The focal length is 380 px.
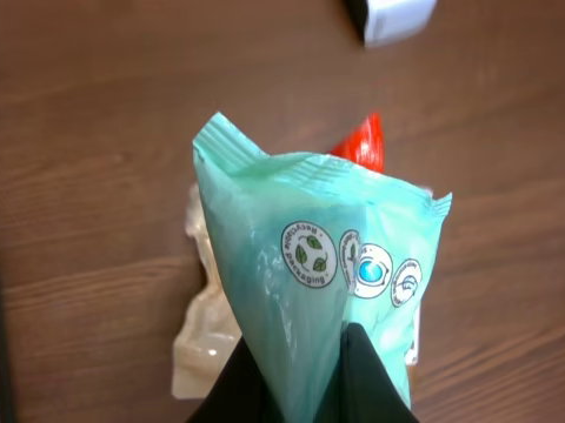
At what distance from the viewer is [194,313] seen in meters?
0.35

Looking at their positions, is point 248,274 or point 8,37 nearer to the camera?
point 248,274

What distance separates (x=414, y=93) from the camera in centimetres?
46.6

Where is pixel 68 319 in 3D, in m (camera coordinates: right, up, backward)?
(-0.217, -0.110, -0.392)

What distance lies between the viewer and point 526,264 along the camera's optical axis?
0.44m

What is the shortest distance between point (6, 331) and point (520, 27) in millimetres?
705

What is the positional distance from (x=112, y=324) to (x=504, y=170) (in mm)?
479

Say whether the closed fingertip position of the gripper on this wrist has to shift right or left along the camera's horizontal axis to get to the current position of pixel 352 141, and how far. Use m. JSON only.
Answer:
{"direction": "right", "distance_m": 0.069}

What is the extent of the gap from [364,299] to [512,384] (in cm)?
42.7

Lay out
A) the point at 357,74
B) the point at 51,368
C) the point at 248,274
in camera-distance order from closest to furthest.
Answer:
1. the point at 248,274
2. the point at 51,368
3. the point at 357,74

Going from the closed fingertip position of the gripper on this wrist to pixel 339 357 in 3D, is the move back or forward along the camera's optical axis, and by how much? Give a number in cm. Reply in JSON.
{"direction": "back", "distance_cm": 2.2}

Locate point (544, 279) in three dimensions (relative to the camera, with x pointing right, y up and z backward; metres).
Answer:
(0.307, -0.079, -0.435)

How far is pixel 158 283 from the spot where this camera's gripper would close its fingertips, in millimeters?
339

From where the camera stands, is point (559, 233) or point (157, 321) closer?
point (157, 321)

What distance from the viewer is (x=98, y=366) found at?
38.6cm

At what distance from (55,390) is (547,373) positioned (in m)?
0.52

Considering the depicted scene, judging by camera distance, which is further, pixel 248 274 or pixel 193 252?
pixel 193 252

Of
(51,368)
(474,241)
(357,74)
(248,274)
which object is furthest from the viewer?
(357,74)

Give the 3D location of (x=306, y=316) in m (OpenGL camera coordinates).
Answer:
(0.005, -0.021, -0.077)

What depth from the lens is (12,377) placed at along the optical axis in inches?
14.90

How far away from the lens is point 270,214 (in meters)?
0.09

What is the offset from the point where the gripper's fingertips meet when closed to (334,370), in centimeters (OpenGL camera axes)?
(0.8, 0.4, 2.4)

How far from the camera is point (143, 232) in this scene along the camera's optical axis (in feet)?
1.36

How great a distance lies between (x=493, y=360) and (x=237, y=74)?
43.9 cm

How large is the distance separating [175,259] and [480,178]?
14.43 inches

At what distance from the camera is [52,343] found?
1.269 feet

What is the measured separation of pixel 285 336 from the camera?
75 millimetres
